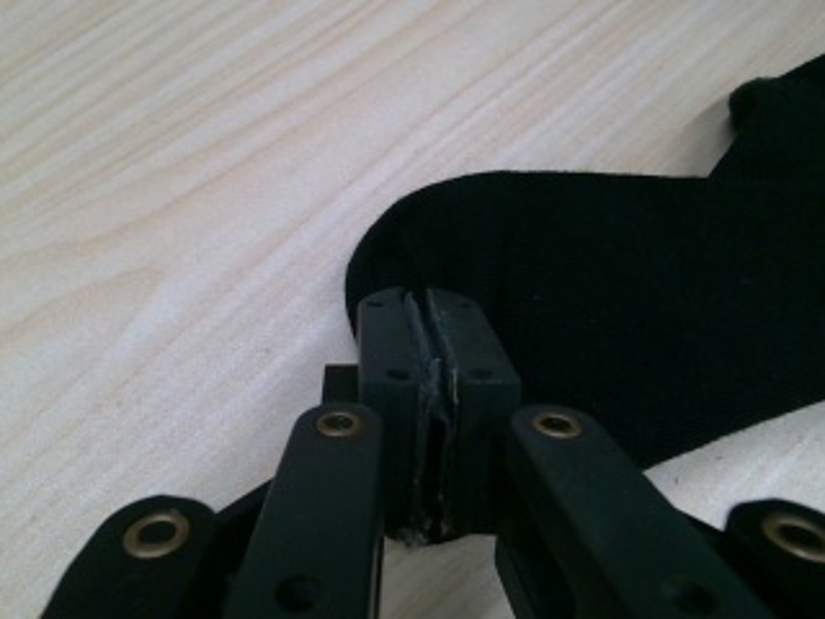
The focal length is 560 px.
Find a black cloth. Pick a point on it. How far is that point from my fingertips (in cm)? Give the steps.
Where the fingertips would meet: pixel (413, 347), depth ~ 11.4 cm
Black cloth: pixel (694, 300), depth ~ 9.9 cm
Ahead = object depth - fingertip depth = 9.9 - 11.4 = -1.5 cm
Right of the fingertips ~ 4.9 cm
Down from the fingertips ~ -0.9 cm
Straight-line distance = sqrt(ahead**2 + right**2 + down**2) = sqrt((-1.5)**2 + 4.9**2 + (-0.9)**2) = 5.2 cm
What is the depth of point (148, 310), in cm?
12.6
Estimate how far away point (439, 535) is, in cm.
8.6
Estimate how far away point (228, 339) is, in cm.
12.3
